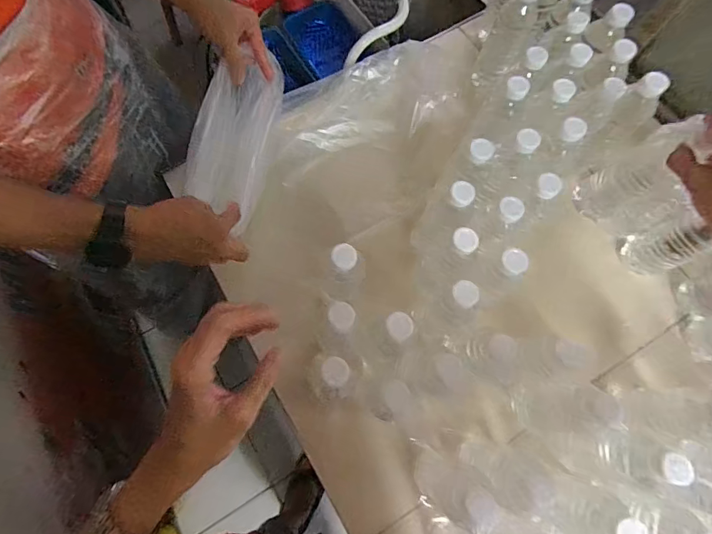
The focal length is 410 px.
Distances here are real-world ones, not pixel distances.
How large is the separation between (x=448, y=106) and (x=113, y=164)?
20.42 inches

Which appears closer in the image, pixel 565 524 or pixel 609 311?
pixel 565 524

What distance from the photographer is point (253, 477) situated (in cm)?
132.8

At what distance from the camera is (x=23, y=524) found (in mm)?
517

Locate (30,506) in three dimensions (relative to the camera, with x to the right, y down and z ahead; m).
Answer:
(-0.442, 0.324, 0.540)

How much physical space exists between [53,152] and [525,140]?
56.0 centimetres

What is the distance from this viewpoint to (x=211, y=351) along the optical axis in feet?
0.94

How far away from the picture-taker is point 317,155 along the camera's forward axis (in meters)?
0.66

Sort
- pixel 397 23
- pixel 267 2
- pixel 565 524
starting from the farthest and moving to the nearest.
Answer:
pixel 267 2, pixel 397 23, pixel 565 524

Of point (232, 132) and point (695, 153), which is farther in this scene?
point (232, 132)

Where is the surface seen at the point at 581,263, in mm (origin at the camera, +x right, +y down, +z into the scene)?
(333, -7, 649)

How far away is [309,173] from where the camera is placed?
0.66 m

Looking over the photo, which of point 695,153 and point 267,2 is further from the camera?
point 267,2

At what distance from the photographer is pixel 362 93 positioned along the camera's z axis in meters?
0.68

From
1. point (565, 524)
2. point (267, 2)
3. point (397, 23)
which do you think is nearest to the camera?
point (565, 524)

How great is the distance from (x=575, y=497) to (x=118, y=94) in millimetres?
731

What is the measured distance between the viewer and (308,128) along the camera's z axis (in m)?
0.66

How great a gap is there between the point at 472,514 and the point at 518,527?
5.0cm

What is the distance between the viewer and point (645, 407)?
542mm

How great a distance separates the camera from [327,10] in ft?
2.85

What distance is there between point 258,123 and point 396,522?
1.832ft

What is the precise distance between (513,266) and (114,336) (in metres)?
0.85

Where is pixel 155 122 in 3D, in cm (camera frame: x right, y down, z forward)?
(-30.9, -22.3, 60.2)
